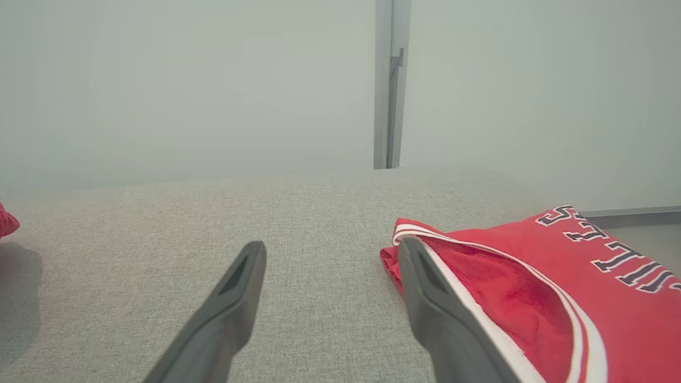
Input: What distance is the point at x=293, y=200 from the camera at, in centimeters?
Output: Around 39.6 centimeters
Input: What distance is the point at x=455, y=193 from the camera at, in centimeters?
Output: Around 41.6 centimeters
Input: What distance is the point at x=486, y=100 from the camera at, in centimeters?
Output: Around 77.5 centimeters
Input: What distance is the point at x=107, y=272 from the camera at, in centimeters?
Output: Around 27.0 centimeters
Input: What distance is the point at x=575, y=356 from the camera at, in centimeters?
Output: Around 16.7 centimeters
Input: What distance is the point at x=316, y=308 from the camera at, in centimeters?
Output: Around 23.7 centimeters
